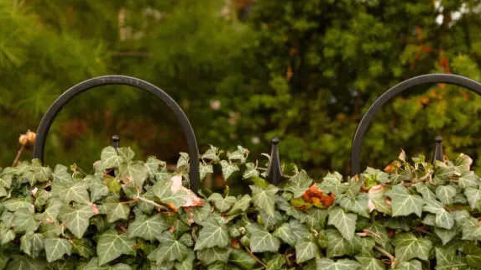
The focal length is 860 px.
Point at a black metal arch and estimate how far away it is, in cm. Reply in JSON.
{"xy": [458, 82], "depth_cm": 131.9}
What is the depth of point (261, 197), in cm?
128.0
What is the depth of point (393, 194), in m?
1.281
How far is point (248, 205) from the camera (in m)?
1.298
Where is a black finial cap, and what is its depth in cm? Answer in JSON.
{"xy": [274, 163], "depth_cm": 133.6}
